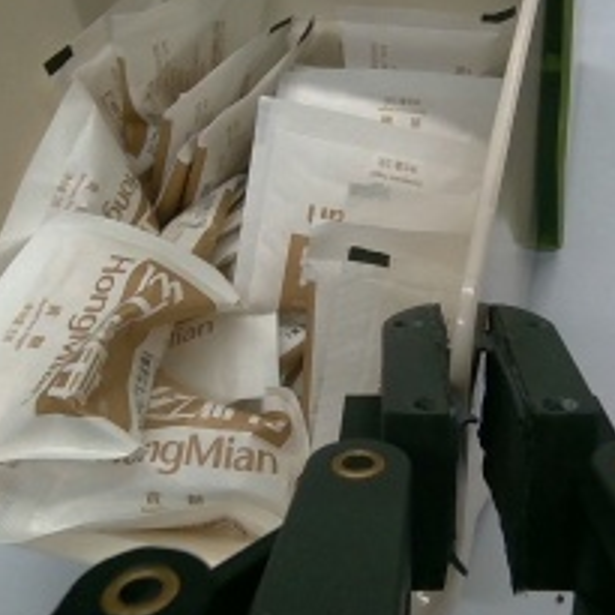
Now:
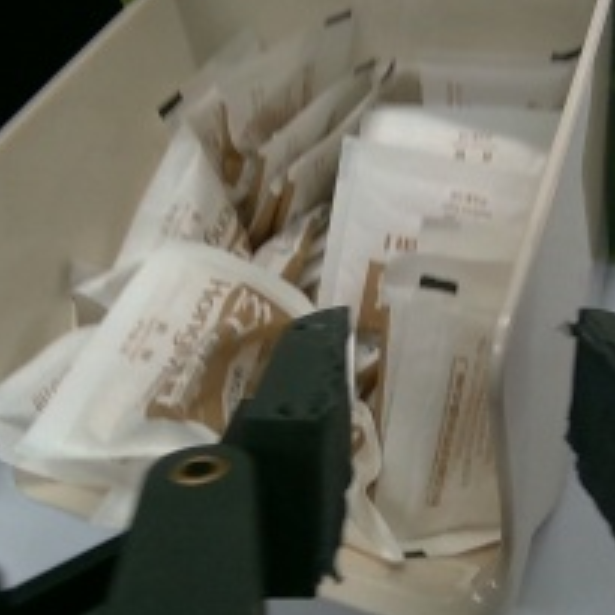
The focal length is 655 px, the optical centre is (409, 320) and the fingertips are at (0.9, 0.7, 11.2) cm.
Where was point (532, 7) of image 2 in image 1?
out of view
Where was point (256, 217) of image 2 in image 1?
[163, 189]
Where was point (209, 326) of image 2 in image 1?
[110, 307]
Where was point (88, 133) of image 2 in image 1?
out of view
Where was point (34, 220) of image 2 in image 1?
out of view
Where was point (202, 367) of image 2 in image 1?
[103, 353]
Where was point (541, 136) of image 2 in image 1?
[473, 102]
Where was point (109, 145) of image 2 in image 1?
out of view
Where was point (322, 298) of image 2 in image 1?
[239, 275]
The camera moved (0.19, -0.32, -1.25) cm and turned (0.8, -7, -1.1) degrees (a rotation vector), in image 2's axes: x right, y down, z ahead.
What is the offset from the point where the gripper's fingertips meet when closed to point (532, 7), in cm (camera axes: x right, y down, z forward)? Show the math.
Match in image 1: out of view, so can't triangulate
Estimated depth ≈ 17.2 cm
Right of the camera = (x - centre x) · depth / focal length = (532 - 409) · 17.2 / 655 = 3.2 cm
Down from the camera = (y - centre y) · depth / focal length = (7 - 320) · 17.2 / 655 = -8.2 cm
Offset = (right, down, depth) - fingertips = (3.2, -8.2, 17.2) - (0.9, 0.7, 11.2) = (2.3, -8.9, 6.0) cm
Is that point where the fingertips would close? no
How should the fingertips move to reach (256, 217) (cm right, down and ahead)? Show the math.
Match in image 1: (163, 189)
Lens distortion: small
With the camera's turn undone = (163, 189) rotated by (-0.8, 7, 1.1) degrees = (254, 199)
Disparity in y = 199 - 217 = -18 px
Pixels from centre = 199 - 320 = -121 px
Depth = (focal length · move down - pixels from centre · move ahead) / disparity = (655 · (-0.32) - (-121) · (-1.25)) / (-18) = (-209.6 - 151.25) / (-18) = -360.85 / (-18) = 20.0 cm
Right of the camera = (x - centre x) · depth / focal length = (256 - 409) · 20.0 / 655 = -4.7 cm
Down from the camera = (y - centre y) · depth / focal length = (217 - 320) · 20.0 / 655 = -3.1 cm
Offset = (right, down, depth) - fingertips = (-4.7, -3.1, 20.0) - (0.9, 0.7, 11.2) = (-5.6, -3.8, 8.8) cm
Is that point where the fingertips would close? no
